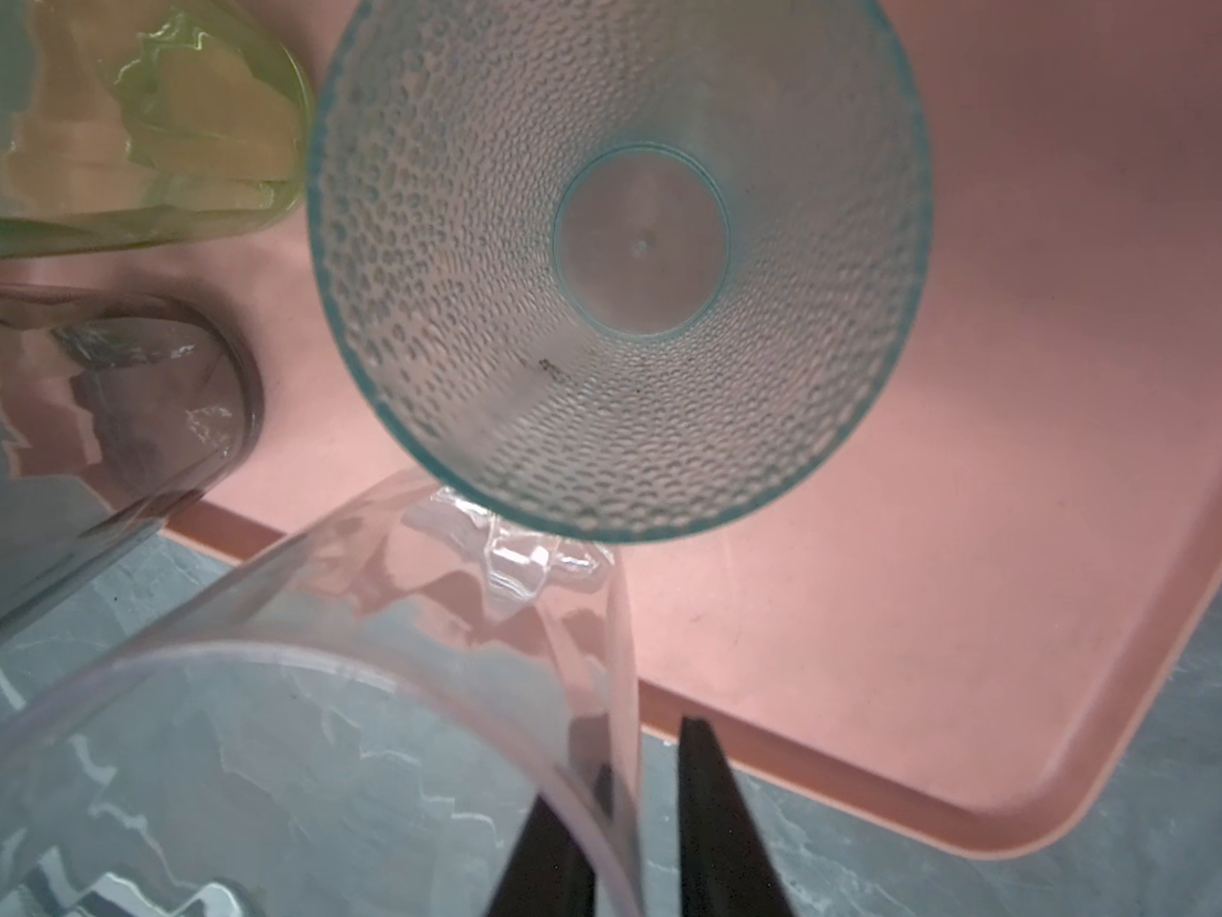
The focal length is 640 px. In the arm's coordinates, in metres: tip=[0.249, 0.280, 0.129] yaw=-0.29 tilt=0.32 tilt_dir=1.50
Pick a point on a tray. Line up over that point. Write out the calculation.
Tray: pixel (1206, 86)
Where the gripper would land: (626, 753)
Offset right in the image ≈ 0.155 m
Offset up in the image ≈ 0.114 m
Image right, in the arm's axes = (cos(yaw), sin(yaw)) = (cos(-0.29), sin(-0.29)) = (0.958, -0.286)
Image up, in the arm's axes = (-sin(yaw), cos(yaw)) = (0.286, 0.958)
Move = offset right * image right + offset up * image up = 0.155 * (0.958, -0.286) + 0.114 * (0.286, 0.958) = (0.181, 0.065) m
New position = tip + move = (0.249, 0.280) + (0.181, 0.065) = (0.430, 0.345) m
Length of the move = sqrt(0.181^2 + 0.065^2) = 0.192 m
Lined up before the move (within 0.02 m)? 0.192 >= 0.02, so no
